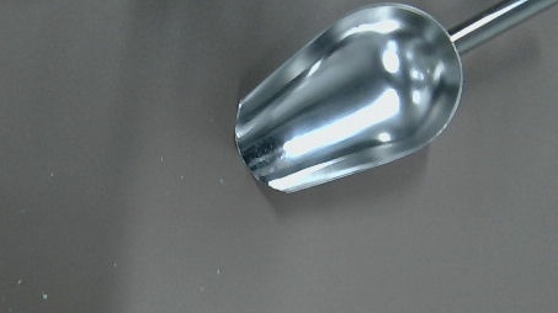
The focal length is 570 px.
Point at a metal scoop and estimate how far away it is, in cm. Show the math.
Location: (366, 95)
Opposite edges: (371, 6), (452, 115)
Size in pixels = sqrt((452 - 371)^2 + (115 - 6)^2) = 136 px
Actual size ≈ 8.7 cm
Distance = focal length * actual size / size in pixels = 570 * 8.7 / 136 = 36.5 cm
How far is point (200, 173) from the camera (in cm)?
39.0
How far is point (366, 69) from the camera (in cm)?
36.8
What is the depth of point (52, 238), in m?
0.383
